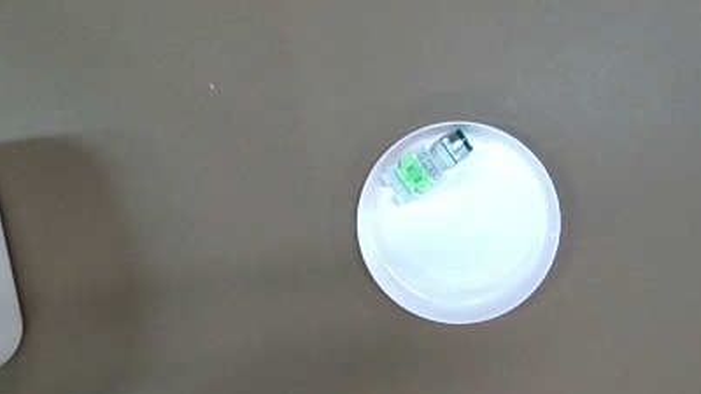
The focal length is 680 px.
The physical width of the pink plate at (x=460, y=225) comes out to 184 millimeters.
